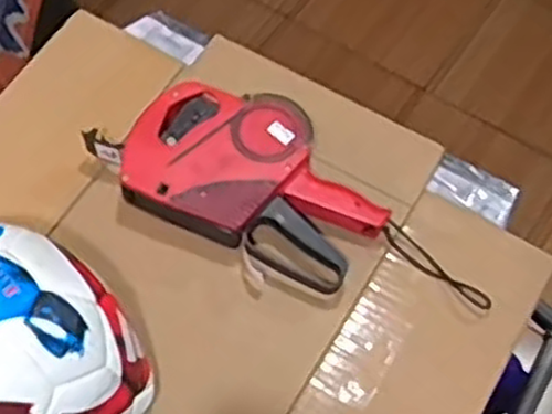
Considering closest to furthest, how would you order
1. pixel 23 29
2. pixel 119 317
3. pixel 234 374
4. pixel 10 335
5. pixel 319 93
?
1. pixel 10 335
2. pixel 119 317
3. pixel 234 374
4. pixel 319 93
5. pixel 23 29

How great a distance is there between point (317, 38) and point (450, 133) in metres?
0.431

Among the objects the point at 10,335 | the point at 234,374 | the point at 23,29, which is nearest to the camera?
the point at 10,335

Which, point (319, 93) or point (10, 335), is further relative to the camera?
point (319, 93)

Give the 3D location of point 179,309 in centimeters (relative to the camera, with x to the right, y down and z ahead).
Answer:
(-8.0, 8.6, 69.1)

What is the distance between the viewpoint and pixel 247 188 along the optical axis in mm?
685

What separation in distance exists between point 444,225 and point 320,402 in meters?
0.191

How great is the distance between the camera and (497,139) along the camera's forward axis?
2119 millimetres

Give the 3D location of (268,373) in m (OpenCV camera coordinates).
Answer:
(-0.006, 0.136, 0.676)

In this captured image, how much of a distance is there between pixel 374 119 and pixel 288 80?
0.091m

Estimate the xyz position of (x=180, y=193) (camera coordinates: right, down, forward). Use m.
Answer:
(-0.078, -0.011, 0.680)

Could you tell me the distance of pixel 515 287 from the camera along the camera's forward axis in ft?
2.282

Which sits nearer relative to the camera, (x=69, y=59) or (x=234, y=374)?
(x=234, y=374)

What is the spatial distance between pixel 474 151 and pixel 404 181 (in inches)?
58.60

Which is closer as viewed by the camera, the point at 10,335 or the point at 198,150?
the point at 10,335

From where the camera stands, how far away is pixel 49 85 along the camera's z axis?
779 mm

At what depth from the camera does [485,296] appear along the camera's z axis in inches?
27.20

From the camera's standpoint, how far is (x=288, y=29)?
7.269 ft

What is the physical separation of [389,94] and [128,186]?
5.268 feet

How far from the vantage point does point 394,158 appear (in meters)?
0.755

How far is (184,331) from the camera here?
0.684m

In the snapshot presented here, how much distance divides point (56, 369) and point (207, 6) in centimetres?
181.3

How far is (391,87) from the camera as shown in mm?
2201
